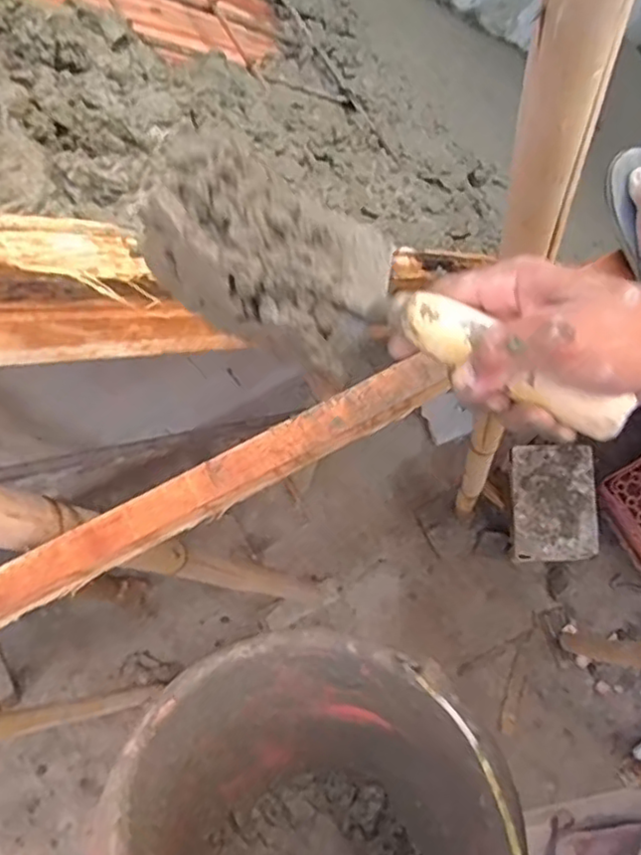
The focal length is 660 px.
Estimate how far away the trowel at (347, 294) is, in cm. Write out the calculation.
Opposite edges: (163, 146), (609, 439)
True span: about 30.0 cm
Apparent span = sqrt((609 - 163)^2 + (439 - 146)^2) = 534 px
Depth = focal length * true span / apparent span = 660 * 30.0 / 534 = 37.1 cm
